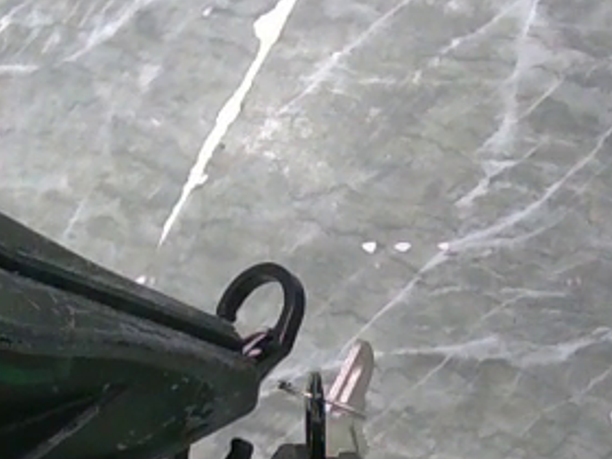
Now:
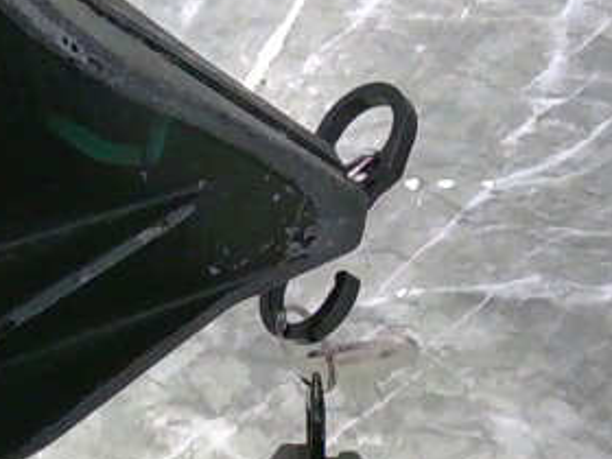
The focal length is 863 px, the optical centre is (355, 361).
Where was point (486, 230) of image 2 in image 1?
[443, 292]
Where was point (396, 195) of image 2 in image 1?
[355, 259]
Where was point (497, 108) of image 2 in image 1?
[450, 170]
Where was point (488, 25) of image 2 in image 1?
[440, 88]
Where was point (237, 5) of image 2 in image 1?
[194, 70]
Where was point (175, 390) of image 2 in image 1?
hidden
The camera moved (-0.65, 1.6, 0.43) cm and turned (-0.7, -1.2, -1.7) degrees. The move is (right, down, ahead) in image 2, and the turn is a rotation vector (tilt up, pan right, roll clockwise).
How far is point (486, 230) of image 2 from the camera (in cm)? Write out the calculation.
Same point in image 1: (443, 292)
Lens distortion: small
With the camera's turn undone = (443, 292) rotated by (0.7, 1.2, 1.7) degrees = (464, 284)
Disparity in y = 284 - 230 = 54 px
Pixels from centre = 284 - 361 = -77 px
Depth = (focal length * move down - pixels from centre * move ahead) / disparity = (863 * 1.6 - (-77) * 0.43) / 54 = (1380.8 - (-33.11)) / 54 = 1413.91 / 54 = 26.2 cm
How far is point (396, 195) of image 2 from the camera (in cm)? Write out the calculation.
Same point in image 1: (355, 259)
Lens distortion: small
With the camera's turn undone = (355, 259) rotated by (0.7, 1.2, 1.7) degrees = (376, 249)
Disparity in y = 249 - 195 = 54 px
Pixels from centre = 249 - 361 = -112 px
Depth = (focal length * move down - pixels from centre * move ahead) / disparity = (863 * 1.6 - (-112) * 0.43) / 54 = (1380.8 - (-48.16)) / 54 = 1428.96 / 54 = 26.5 cm
